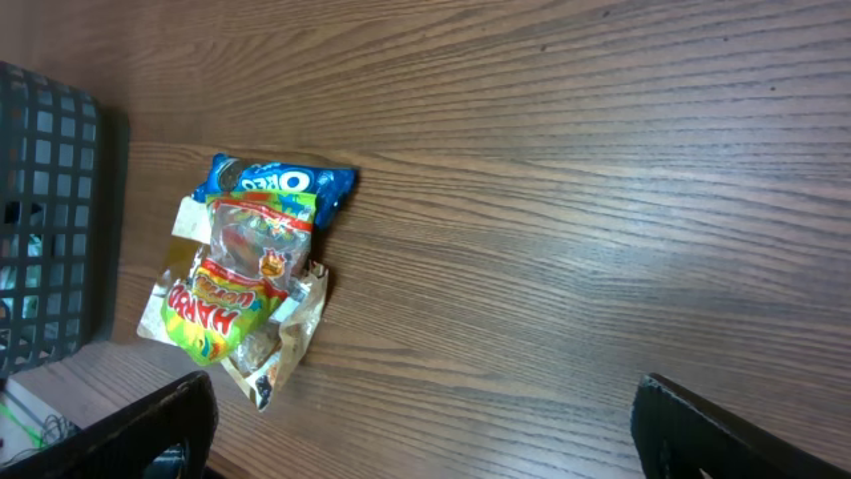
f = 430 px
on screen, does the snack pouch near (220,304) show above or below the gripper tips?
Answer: above
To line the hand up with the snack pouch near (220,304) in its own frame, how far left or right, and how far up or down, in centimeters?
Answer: left 16.9, then down 12.8
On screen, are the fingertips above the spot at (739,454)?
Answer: yes
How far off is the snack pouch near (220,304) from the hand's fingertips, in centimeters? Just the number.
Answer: 31.2
